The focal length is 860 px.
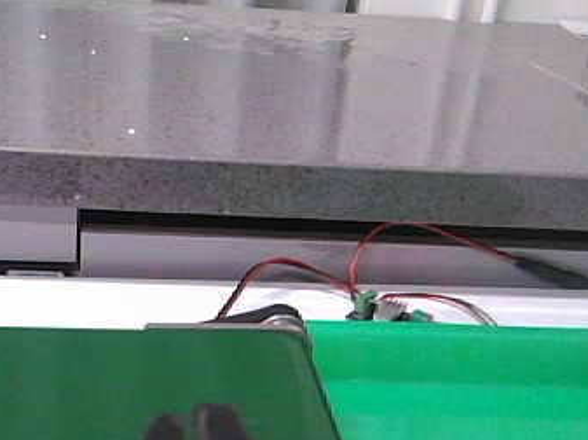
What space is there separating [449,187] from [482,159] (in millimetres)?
40

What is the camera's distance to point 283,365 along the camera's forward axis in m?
0.384

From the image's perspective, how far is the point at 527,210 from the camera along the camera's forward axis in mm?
605

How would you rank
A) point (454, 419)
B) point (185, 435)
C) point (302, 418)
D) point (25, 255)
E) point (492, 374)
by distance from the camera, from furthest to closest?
point (25, 255) → point (492, 374) → point (454, 419) → point (302, 418) → point (185, 435)

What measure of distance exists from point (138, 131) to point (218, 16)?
490 millimetres

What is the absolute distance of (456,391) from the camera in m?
0.505

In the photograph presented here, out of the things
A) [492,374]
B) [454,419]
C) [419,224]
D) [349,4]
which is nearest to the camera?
[454,419]

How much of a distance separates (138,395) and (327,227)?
0.914ft

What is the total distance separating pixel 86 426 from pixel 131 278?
0.269m

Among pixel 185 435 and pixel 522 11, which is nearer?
pixel 185 435

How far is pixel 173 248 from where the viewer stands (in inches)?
23.05

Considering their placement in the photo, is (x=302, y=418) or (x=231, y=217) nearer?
(x=302, y=418)

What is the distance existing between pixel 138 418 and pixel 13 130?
0.292 m

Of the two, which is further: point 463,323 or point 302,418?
point 463,323

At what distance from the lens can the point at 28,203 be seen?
0.539 metres

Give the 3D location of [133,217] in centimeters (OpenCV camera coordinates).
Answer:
(-11.0, -0.2, 58.0)

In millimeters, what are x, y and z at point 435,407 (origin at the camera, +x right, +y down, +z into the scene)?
(77, 104, 488)

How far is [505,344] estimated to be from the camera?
1.678 feet

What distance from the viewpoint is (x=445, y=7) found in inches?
46.18

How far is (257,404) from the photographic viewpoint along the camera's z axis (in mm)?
355

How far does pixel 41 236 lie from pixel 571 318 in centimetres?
36.2

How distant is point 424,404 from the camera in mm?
490

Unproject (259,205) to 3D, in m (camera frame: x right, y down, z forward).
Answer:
(-0.023, -0.010, 0.568)
